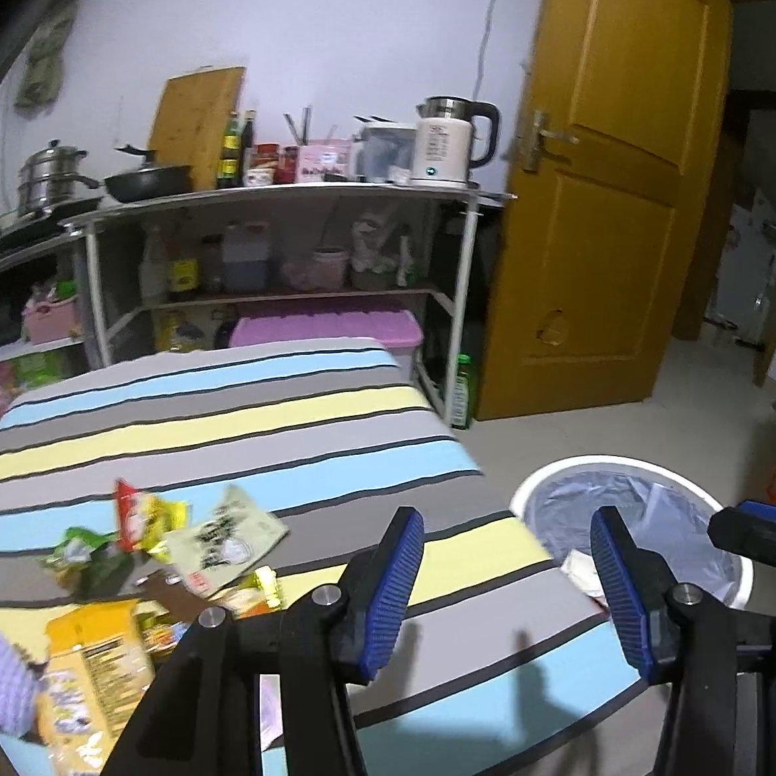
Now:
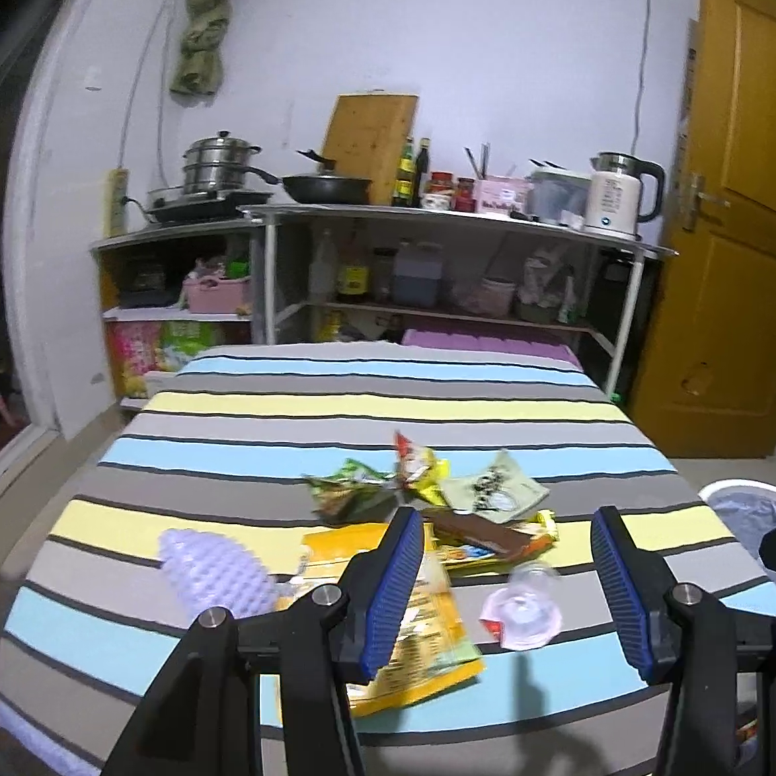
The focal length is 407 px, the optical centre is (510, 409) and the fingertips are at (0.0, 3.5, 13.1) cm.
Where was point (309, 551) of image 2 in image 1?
[50, 642]
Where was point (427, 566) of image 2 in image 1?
[132, 657]
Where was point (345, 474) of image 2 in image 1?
[58, 551]
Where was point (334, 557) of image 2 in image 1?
[71, 646]
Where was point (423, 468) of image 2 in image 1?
[143, 524]
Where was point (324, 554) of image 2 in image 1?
[61, 644]
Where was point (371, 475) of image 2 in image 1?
[88, 546]
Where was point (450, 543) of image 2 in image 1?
[166, 619]
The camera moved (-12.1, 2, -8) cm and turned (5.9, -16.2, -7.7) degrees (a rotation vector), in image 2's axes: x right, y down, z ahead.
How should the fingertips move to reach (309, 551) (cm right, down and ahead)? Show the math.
Same point in image 1: (50, 642)
Lens distortion: too large to triangulate
Depth ≈ 21.2 cm
Right of the camera ≈ -12.0 cm
Down from the camera ≈ 8.5 cm
From the fingertips = (right, down, depth) − fingertips = (-12.0, 8.5, 21.2) − (0.0, 3.5, 13.1) = (-12.0, 5.0, 8.1) cm
Between the fingers? no
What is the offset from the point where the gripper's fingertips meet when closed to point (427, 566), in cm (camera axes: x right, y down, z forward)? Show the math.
Same point in image 1: (132, 657)
Lens distortion: too large to triangulate
Depth ≈ 22.2 cm
Right of the camera ≈ -4.9 cm
Down from the camera ≈ 9.2 cm
From the fingertips = (right, down, depth) − fingertips = (-4.9, 9.2, 22.2) − (0.0, 3.5, 13.1) = (-4.9, 5.7, 9.1) cm
Between the fingers? no
